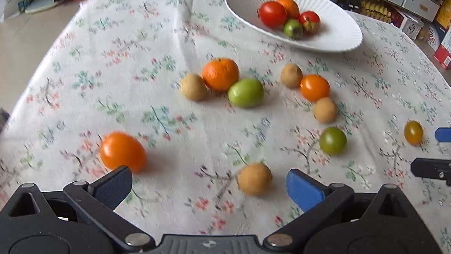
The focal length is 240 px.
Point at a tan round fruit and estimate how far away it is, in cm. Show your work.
Pixel: (254, 178)
Endpoints: (240, 189), (270, 170)
Apparent size = √((270 − 240)² + (189 − 170)²) = 36 px
Physical size ≈ 2.6 cm
Depth = focal length × physical size / apparent size = 240 × 2.6 / 36 = 17.3 cm
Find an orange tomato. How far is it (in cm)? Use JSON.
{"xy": [314, 87], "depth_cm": 24.0}
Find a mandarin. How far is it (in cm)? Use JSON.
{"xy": [219, 73], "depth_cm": 23.1}
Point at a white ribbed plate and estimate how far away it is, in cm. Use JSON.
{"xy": [329, 34], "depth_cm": 32.4}
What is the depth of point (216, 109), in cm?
23.6
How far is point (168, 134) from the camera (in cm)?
21.2
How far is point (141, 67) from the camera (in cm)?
26.7
